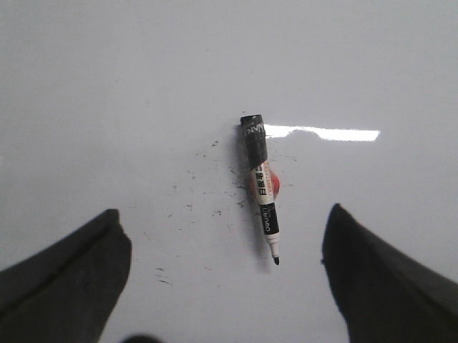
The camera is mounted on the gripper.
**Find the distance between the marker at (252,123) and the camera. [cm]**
~31.4 cm

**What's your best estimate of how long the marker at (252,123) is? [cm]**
~13.6 cm

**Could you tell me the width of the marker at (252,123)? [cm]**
~1.6 cm

